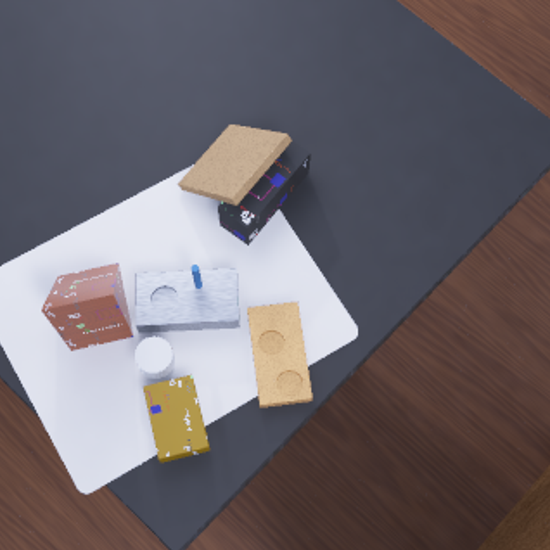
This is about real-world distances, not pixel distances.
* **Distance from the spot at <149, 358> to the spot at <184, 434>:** 4 inches
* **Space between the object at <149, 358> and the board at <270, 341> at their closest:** 4 inches
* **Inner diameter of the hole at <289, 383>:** 1 inch
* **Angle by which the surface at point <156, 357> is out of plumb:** 90°
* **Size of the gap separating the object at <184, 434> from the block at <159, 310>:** 2 inches
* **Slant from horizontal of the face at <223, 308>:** 0°
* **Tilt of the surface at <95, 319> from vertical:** 0°
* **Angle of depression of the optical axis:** 68°
